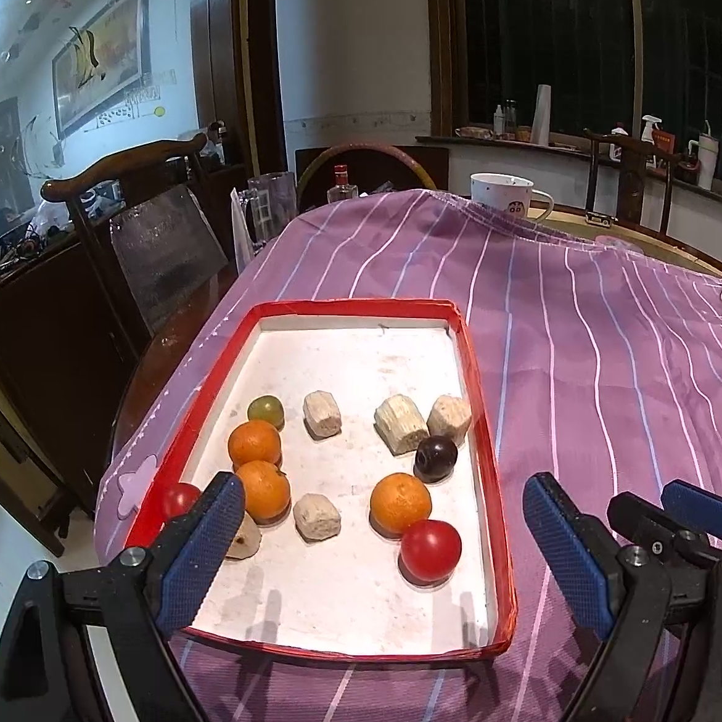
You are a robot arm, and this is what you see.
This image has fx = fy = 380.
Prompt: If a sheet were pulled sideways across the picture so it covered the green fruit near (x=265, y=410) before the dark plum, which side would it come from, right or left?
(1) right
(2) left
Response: 2

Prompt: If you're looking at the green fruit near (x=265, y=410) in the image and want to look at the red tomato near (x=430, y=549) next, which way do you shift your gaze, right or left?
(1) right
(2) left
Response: 1

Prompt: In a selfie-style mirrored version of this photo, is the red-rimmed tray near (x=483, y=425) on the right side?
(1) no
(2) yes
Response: 1

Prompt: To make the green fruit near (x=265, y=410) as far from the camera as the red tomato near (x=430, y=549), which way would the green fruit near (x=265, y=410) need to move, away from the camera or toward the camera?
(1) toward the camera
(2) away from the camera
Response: 1

